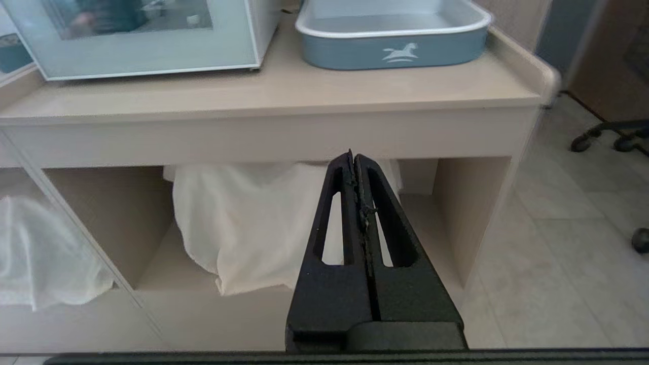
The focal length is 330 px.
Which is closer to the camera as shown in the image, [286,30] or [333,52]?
[333,52]

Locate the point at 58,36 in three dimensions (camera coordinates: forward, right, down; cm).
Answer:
(52.5, -42.8, -23.4)

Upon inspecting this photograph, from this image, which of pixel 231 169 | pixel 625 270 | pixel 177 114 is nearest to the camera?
pixel 177 114

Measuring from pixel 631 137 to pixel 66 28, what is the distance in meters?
2.292

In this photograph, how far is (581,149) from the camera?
5.607ft

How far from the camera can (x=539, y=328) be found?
1092 millimetres

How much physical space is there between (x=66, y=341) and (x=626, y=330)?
1.800 meters

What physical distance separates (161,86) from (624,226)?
1.753 metres

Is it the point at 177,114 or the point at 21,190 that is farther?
the point at 21,190

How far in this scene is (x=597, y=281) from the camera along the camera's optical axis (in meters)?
1.198

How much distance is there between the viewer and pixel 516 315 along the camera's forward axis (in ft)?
3.697

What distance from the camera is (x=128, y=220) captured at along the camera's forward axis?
80.3 cm

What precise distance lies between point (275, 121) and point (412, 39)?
25.5 centimetres

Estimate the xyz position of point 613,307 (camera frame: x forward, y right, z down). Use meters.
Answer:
(1.130, 0.993, 0.435)

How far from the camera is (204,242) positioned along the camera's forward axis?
0.796 meters

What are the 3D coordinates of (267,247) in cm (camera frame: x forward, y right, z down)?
(77.6, -13.8, 15.4)

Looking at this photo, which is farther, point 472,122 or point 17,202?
point 17,202

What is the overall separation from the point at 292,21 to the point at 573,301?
1301mm

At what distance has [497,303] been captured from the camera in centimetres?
115.6

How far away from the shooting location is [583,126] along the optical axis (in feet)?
6.012

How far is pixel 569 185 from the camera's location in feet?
5.034

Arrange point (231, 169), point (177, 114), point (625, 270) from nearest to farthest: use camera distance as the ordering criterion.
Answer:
point (177, 114) < point (231, 169) < point (625, 270)

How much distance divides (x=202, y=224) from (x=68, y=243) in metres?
0.363
